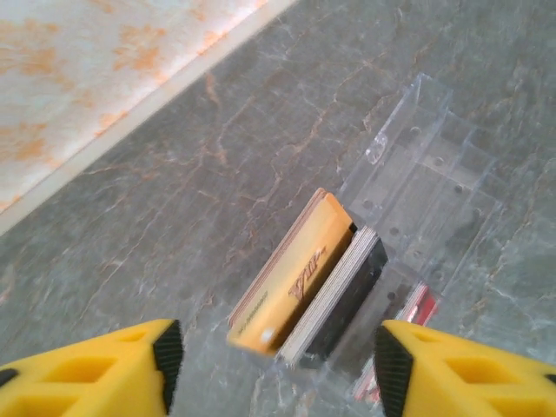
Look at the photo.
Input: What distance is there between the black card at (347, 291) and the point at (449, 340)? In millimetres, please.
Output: about 115 millimetres
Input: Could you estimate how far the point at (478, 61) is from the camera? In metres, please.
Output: about 0.313 metres
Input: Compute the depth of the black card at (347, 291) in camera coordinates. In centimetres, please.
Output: about 19.1 centimetres
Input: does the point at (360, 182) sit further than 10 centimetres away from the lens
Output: yes
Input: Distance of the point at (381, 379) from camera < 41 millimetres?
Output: no
